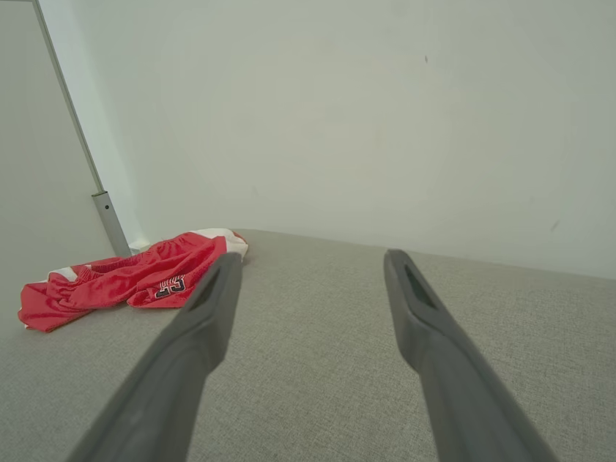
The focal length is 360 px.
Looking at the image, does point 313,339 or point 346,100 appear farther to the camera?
point 346,100

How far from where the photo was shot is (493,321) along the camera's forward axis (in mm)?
302

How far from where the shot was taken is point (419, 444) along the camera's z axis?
0.210 m

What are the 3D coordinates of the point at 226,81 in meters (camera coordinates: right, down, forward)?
(-0.169, -0.312, 0.773)

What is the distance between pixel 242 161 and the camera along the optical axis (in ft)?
2.709

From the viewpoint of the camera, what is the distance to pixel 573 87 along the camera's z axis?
43.3 centimetres

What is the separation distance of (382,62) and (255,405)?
522mm

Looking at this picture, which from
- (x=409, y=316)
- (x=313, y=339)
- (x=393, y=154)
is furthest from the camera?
(x=393, y=154)

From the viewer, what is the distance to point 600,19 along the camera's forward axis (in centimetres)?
39.9

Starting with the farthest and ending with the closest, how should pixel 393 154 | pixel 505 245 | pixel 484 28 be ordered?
pixel 393 154, pixel 505 245, pixel 484 28

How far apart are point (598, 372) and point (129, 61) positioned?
3.617 feet

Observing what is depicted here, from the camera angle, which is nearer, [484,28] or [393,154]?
[484,28]

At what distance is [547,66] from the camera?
1.457ft

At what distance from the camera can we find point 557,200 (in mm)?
481

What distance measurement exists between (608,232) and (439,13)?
37.7 centimetres

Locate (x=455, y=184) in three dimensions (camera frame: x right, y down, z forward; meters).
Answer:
(0.231, -0.074, 0.558)

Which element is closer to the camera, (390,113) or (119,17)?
(390,113)

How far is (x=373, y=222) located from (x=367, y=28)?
0.318 metres

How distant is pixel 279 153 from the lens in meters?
0.752

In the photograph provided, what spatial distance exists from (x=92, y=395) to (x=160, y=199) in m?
0.847

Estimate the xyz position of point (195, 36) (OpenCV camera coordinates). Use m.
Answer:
(-0.235, -0.409, 0.783)

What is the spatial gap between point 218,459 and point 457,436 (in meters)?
0.223

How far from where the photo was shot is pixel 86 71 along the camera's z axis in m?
1.055
